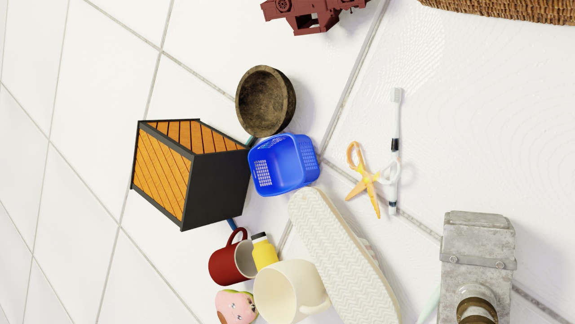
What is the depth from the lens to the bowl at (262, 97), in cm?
71.2
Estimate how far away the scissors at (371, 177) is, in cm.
61.8
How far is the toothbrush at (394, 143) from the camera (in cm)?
59.6
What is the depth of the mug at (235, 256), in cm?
79.8
